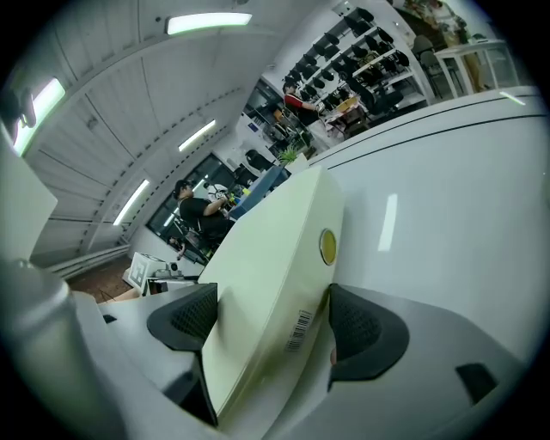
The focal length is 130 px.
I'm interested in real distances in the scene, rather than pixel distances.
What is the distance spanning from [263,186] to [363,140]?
130.8 cm

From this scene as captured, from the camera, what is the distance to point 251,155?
197.2 centimetres

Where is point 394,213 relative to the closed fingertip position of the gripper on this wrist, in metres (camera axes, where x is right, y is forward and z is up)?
(0.131, -0.003, 0.061)

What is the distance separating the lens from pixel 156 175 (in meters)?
2.77

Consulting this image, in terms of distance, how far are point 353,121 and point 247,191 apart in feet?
7.33

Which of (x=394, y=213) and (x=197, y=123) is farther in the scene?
(x=197, y=123)

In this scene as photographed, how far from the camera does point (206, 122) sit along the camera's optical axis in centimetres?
285.7

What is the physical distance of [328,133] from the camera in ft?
5.91

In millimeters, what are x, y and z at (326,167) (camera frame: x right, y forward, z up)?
(127, 278, 126)

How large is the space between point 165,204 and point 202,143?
2457mm

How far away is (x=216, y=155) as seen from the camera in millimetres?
4321

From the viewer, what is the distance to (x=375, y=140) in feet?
0.62

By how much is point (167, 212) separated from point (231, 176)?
8.720 ft

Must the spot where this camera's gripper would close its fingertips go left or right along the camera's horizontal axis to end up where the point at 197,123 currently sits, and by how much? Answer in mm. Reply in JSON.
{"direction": "left", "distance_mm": 1906}

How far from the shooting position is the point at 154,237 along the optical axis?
3379 millimetres

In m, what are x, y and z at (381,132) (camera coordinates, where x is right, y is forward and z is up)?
(0.225, 0.189, 0.182)

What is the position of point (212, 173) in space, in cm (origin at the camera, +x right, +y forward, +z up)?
(-222.1, 442.6, 178.3)

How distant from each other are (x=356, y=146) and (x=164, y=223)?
5146mm

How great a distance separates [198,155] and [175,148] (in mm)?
1361

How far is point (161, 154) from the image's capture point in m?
2.34

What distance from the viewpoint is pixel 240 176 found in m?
2.47
